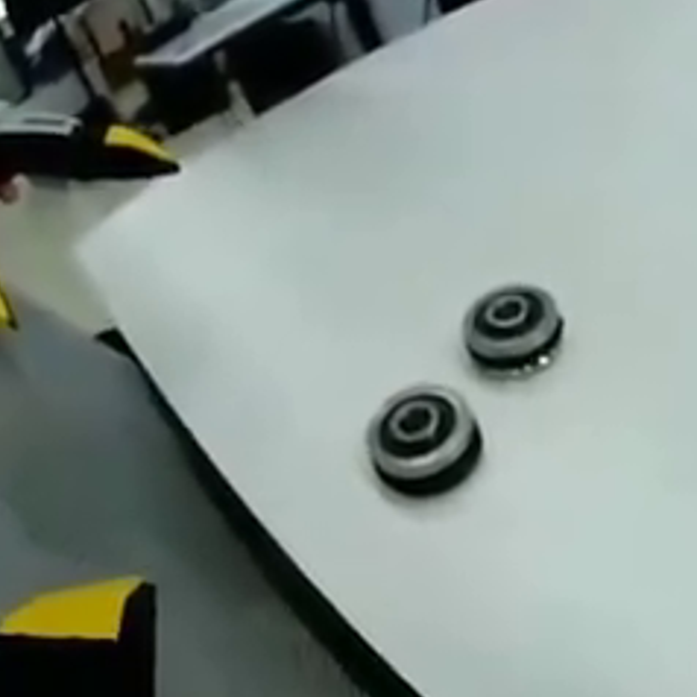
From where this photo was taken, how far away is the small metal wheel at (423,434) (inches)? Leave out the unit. 9
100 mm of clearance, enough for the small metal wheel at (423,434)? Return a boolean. True
